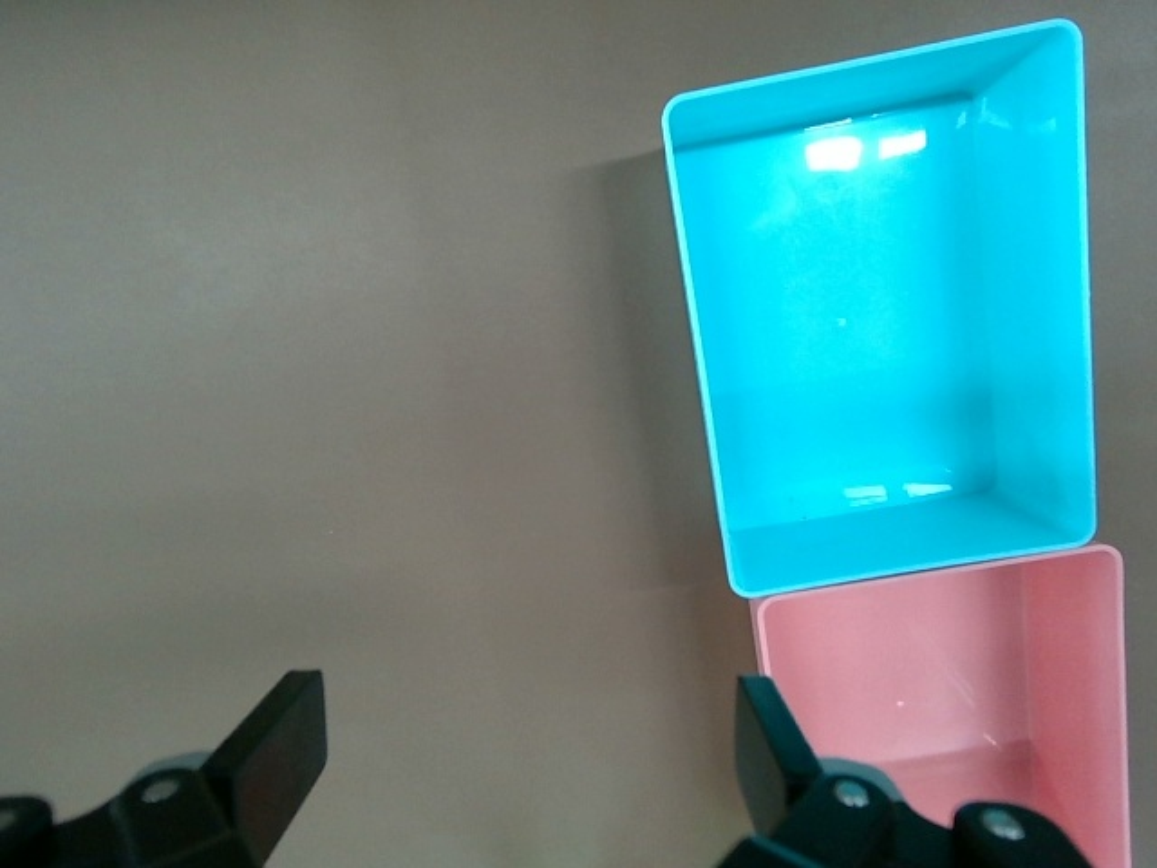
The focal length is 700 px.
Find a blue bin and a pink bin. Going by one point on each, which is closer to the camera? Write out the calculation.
Blue bin: at (881, 225), depth ≈ 51.2 cm
Pink bin: at (966, 679), depth ≈ 57.8 cm
Comparison: 51.2 < 57.8
Closer to the camera: blue bin
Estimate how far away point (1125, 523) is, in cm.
54.6
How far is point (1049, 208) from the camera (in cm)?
43.7
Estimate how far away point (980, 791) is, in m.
0.598
